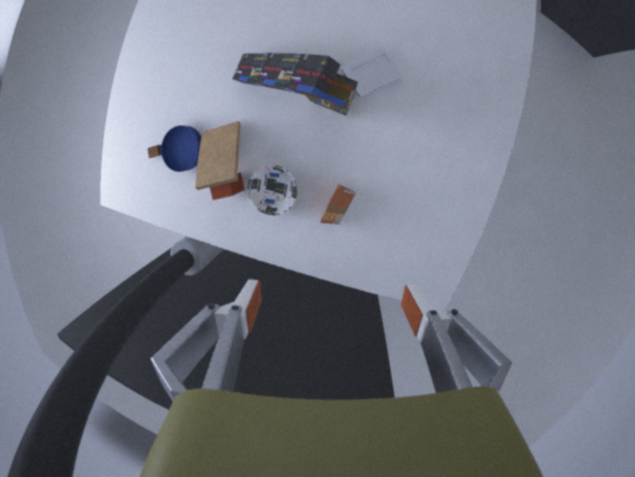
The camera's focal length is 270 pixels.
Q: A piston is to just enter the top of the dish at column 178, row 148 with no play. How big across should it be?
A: 10 cm
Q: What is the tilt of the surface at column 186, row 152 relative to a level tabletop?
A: 0 deg
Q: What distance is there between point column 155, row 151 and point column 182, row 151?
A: 7 cm
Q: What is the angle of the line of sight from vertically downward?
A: 20 deg
